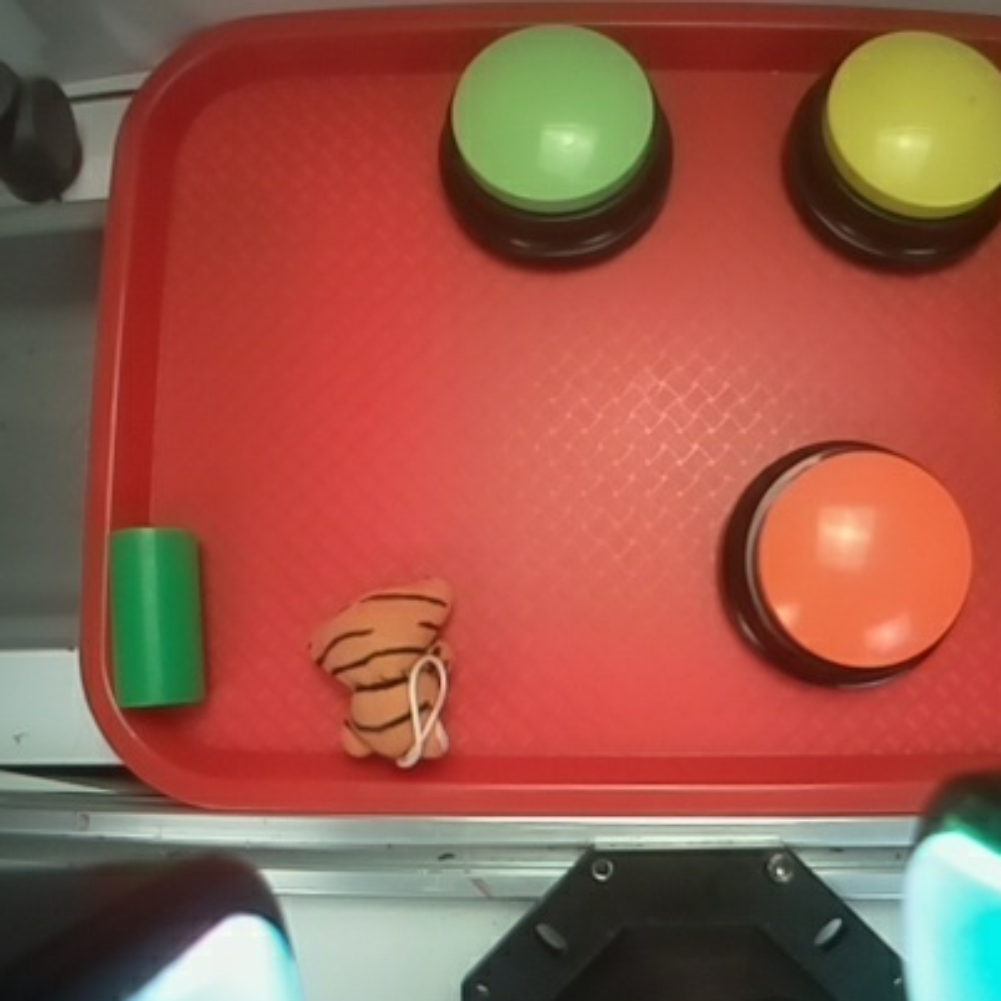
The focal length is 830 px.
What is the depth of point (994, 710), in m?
0.296
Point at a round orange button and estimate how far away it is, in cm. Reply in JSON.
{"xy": [857, 556], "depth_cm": 26.1}
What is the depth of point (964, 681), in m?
0.297
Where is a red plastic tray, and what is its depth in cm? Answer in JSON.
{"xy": [601, 322], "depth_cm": 30.5}
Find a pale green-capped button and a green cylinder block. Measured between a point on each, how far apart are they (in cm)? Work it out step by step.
Pale green-capped button: at (554, 120), depth ≈ 27.4 cm
Green cylinder block: at (160, 616), depth ≈ 27.5 cm
Difference in the image plane ≈ 21.6 cm
Depth difference = 27.5 − 27.4 = 0.1 cm
Distance = √(difference in the image plane² + depth difference²) = √(21.6² + 0.1²) = 21.6 cm
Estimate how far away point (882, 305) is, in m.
0.304
